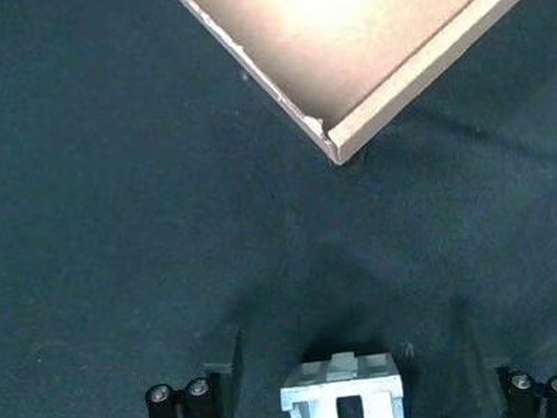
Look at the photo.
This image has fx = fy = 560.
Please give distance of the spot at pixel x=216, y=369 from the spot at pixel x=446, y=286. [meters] 0.092 meters.
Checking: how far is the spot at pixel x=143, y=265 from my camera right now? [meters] 0.214 meters.
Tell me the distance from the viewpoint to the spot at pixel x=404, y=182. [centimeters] 20.4 centimeters.
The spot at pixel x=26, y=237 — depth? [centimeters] 22.0 centimeters.
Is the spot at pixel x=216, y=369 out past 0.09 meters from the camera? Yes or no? Yes.
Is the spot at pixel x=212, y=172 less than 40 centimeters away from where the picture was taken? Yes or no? Yes.
